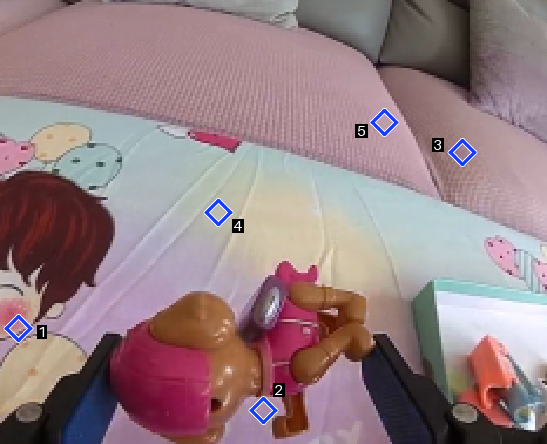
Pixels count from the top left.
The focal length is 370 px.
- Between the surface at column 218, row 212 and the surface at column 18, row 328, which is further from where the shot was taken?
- The surface at column 218, row 212.
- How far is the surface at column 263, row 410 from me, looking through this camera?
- 19 cm.
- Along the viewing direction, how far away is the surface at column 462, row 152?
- 53 cm.
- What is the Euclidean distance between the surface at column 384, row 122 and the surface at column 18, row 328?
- 50 cm.
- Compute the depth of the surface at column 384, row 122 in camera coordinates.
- 50 cm.
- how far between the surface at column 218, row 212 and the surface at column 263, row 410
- 15 cm.
